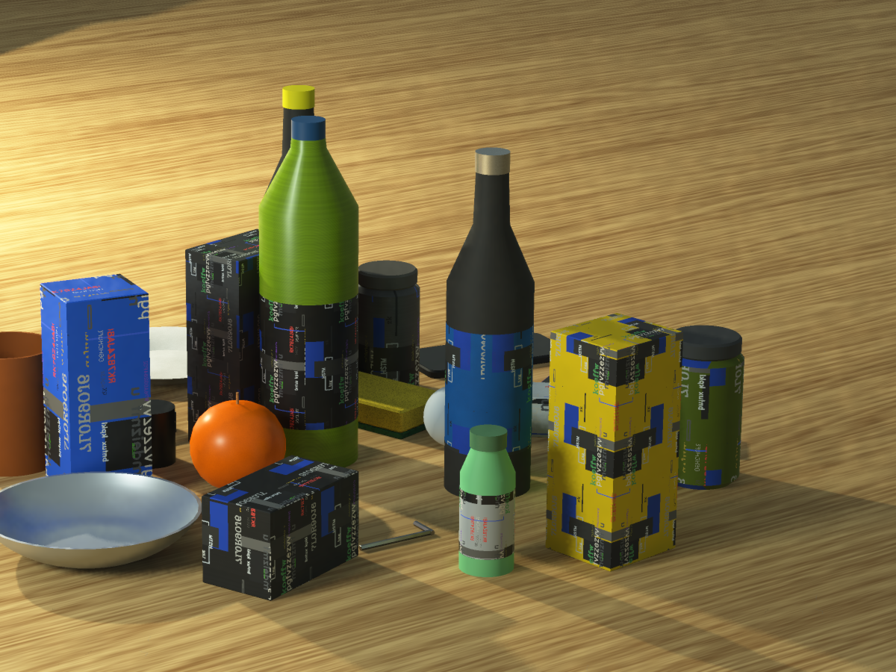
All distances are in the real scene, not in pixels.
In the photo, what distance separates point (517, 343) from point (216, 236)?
3.080 ft

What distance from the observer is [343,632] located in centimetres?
214.5

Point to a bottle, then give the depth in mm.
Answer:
(487, 505), 2238 mm

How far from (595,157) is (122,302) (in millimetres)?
1410

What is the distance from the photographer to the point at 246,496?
221.6 centimetres

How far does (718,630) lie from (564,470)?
0.207 m

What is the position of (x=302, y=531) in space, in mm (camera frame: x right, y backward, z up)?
(-116, -2222, -155)

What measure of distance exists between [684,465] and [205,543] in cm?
46.1

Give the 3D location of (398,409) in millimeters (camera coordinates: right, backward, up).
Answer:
(-46, -2575, -68)

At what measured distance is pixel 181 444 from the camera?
2558mm

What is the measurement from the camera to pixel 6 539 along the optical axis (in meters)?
2.229

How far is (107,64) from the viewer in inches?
165.88

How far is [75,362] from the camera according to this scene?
2352mm

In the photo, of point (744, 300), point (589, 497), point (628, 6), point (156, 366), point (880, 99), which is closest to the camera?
point (589, 497)

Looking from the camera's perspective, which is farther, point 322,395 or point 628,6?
point 628,6

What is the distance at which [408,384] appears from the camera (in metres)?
2.648

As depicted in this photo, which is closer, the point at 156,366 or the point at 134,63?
the point at 156,366

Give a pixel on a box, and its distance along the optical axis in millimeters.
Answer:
(280, 527), 2196 millimeters

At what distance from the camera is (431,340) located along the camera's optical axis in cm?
287.6
